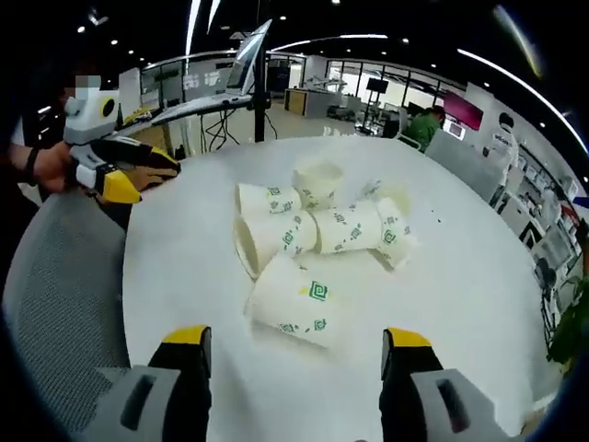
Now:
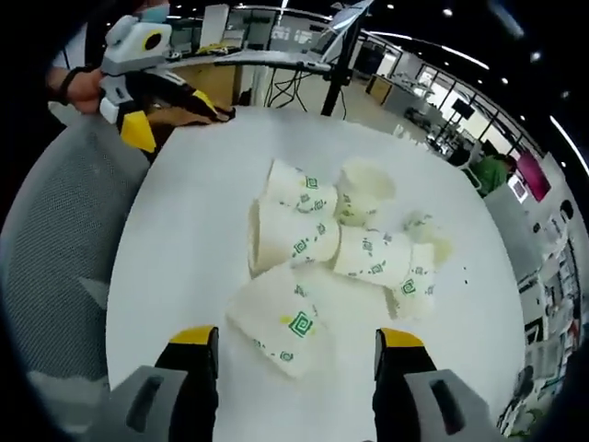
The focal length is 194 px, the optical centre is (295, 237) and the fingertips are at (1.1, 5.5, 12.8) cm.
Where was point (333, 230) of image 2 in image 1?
[307, 218]
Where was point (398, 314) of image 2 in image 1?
[391, 264]
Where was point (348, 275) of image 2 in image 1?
[335, 251]
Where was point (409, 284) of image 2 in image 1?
[388, 234]
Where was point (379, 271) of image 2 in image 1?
[358, 234]
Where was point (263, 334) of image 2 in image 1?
[291, 316]
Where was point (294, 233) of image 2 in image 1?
[279, 230]
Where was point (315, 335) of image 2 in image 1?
[333, 297]
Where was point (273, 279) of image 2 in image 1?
[279, 266]
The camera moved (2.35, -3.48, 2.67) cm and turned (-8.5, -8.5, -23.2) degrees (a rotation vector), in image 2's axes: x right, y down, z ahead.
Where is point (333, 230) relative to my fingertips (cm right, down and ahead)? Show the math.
Match in image 1: (307, 218)
Lens distortion: small
Corrected for the turn = (307, 218) rotated by (8.5, 8.5, 23.2) degrees = (349, 201)
Shift in y = 201 − 230 = -29 px
Pixels from centre = 201 − 237 = -36 px
Depth = (focal length × move down − pixels from centre × move ahead) / shift = (194 × (-3.48) − (-36) × 2.67) / (-29) = (-675.12 − (-96.12)) / (-29) = -579 / (-29) = 20.0 cm
Right of the camera = (x − centre x) × depth / focal length = (333 − 295) × 20.0 / 194 = 3.9 cm
Down from the camera = (y − centre y) × depth / focal length = (230 − 237) × 20.0 / 194 = -0.7 cm
Offset = (right, down, depth) − fingertips = (3.9, -0.7, 20.0) − (1.1, 5.5, 12.8) = (2.8, -6.2, 7.2) cm
Between the fingers? no
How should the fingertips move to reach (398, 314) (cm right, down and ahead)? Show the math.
Match in image 1: (391, 264)
Lens distortion: too large to triangulate
Depth by eye ≈ 20.8 cm
Right of the camera ≈ 13.0 cm
Down from the camera ≈ 9.8 cm
Offset = (right, down, depth) − fingertips = (13.0, 9.8, 20.8) − (1.1, 5.5, 12.8) = (11.9, 4.3, 8.0) cm
Between the fingers? no
